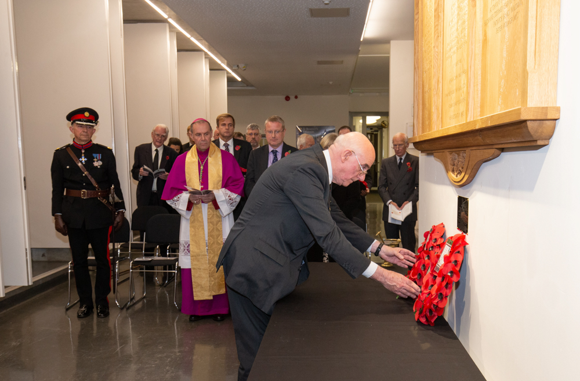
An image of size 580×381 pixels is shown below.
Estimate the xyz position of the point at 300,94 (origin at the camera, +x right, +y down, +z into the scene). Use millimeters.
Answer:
(340, -3202, 14695)

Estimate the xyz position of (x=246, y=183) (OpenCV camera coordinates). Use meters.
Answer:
(-0.45, -0.07, 4.47)

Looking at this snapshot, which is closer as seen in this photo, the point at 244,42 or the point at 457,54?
the point at 457,54

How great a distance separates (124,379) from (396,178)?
3.75 m

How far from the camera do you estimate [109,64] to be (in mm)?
4988

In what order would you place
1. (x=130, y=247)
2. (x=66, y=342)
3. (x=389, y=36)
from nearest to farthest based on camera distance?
(x=66, y=342) < (x=130, y=247) < (x=389, y=36)

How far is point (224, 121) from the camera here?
4961 mm

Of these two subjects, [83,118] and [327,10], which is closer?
[83,118]

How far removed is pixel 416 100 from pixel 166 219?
300cm

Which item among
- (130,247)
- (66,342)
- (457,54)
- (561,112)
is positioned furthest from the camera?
(130,247)

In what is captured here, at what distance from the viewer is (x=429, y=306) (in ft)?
5.29

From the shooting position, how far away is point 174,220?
448cm

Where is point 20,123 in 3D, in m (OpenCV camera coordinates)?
(-2.18, -0.54, 3.55)

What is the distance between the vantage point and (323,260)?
4770mm

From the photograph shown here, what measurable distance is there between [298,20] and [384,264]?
437 centimetres

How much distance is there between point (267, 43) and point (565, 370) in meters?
7.06

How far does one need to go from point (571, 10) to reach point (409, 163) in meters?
4.56

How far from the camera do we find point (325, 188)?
6.64ft

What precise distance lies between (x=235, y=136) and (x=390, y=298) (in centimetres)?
581

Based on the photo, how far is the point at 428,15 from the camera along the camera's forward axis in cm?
207

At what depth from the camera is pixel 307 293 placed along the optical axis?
2.13 meters

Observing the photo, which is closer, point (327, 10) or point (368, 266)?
point (368, 266)

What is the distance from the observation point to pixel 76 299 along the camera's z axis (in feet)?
15.0
